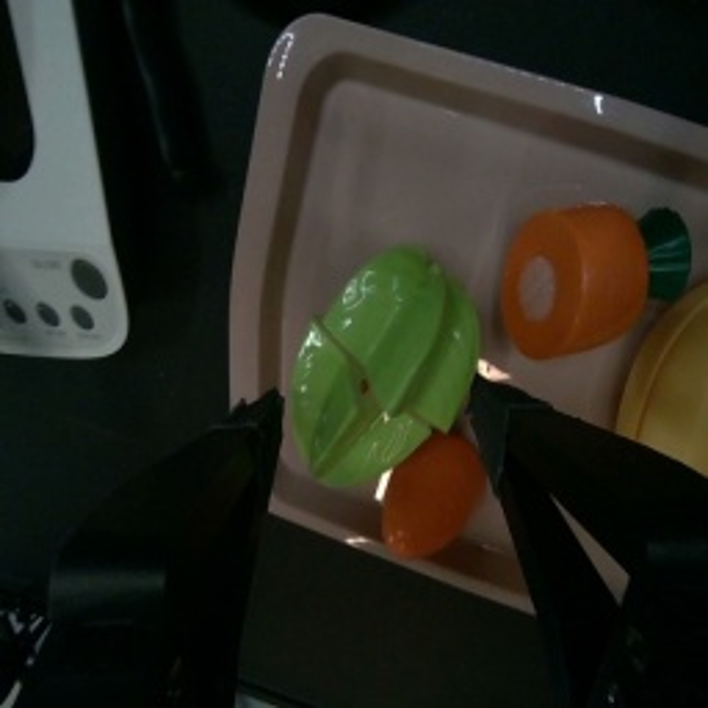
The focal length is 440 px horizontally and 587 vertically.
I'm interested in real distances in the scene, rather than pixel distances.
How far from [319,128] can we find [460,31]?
5.6 centimetres

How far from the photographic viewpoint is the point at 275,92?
154 mm

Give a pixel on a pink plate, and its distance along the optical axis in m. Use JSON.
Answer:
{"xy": [333, 114], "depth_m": 0.162}

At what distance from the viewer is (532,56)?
0.148m

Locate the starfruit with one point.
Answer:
(383,374)

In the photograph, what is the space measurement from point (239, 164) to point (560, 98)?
0.119 meters

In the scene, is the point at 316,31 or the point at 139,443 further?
the point at 139,443

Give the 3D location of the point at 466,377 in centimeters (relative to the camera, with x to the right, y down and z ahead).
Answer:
(4.1, 0.7, 16.2)

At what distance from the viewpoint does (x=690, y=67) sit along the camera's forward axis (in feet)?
0.462

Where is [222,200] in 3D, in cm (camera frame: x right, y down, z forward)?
(-5.5, -4.6, 17.7)

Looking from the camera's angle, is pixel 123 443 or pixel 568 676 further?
pixel 123 443

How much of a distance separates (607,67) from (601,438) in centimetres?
10.3

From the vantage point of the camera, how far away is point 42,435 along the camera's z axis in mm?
236

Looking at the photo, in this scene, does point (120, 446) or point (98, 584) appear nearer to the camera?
point (98, 584)

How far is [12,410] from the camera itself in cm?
23.4

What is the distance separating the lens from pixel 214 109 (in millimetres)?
168

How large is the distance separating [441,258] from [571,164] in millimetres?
52

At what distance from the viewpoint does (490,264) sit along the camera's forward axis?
6.65 inches

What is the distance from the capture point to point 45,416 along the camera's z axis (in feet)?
0.760
